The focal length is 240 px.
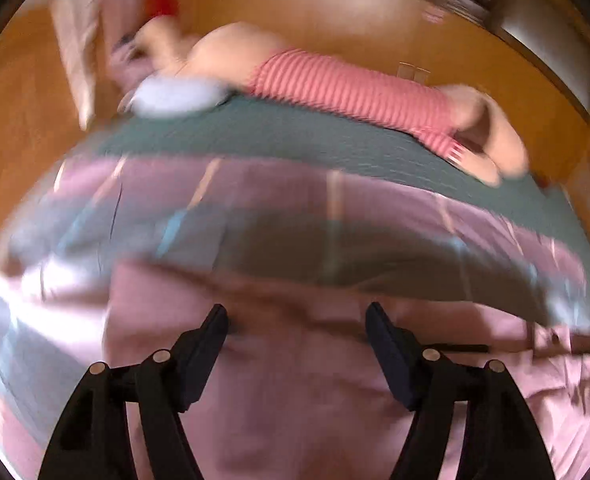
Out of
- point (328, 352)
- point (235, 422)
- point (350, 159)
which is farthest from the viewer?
point (350, 159)

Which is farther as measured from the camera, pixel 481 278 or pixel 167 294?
pixel 481 278

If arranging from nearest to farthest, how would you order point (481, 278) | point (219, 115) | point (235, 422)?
point (235, 422) → point (481, 278) → point (219, 115)

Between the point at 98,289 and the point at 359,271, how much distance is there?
17.8cm

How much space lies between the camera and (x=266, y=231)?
6.83 inches

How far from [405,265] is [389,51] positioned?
0.810 metres

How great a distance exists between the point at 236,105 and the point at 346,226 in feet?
1.116

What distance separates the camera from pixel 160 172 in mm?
216

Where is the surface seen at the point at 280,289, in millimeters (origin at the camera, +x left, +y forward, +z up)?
(8, 135, -28)

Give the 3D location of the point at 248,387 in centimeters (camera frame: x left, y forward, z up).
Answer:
(2.2, 9.7, -6.8)

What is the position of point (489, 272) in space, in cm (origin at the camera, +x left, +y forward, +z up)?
(-17.4, 16.7, -2.9)

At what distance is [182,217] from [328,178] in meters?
0.139

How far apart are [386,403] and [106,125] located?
56.3 cm

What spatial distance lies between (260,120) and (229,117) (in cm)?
5.4

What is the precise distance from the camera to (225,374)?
3.93 inches

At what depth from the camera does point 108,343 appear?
0.321 feet

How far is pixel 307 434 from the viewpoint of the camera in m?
0.083

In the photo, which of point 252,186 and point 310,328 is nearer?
point 310,328

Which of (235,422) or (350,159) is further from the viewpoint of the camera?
(350,159)

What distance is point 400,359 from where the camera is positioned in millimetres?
76

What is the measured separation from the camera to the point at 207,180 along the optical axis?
211mm

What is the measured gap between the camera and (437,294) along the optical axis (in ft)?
0.488

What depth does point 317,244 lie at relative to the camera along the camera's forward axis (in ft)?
0.559
